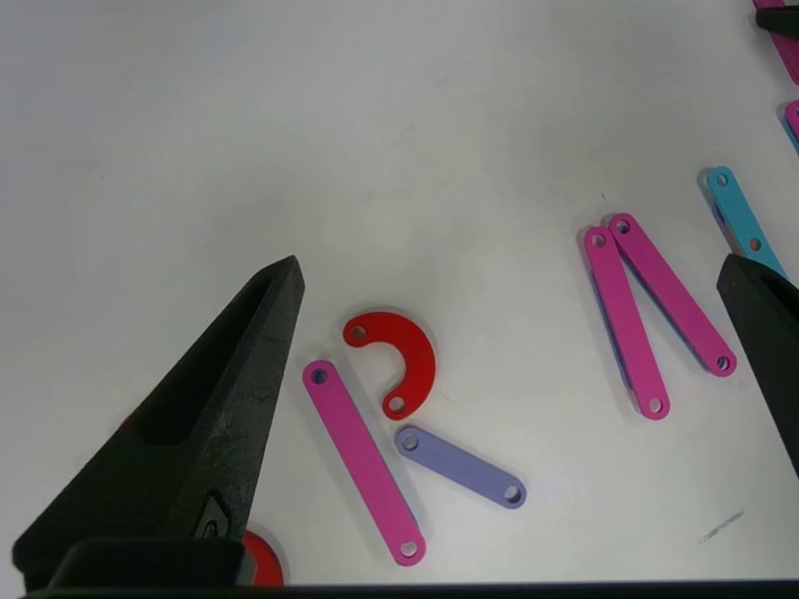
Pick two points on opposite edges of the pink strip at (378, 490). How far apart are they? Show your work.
Physical span ≈ 13.2 cm
Opposite edges: (312, 362), (416, 562)
Apparent span = √((416 - 312)² + (562 - 362)²) = 225 px
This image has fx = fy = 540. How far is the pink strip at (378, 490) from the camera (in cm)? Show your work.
Depth = focal length × physical span / apparent span = 540 × 13.2 / 225 = 31.7 cm
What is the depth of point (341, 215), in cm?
34.0
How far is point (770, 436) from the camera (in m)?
0.36
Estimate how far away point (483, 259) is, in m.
0.35
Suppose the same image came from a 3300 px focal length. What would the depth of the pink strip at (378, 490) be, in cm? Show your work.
Depth = focal length × physical span / apparent span = 3300 × 13.2 / 225 = 193.6 cm
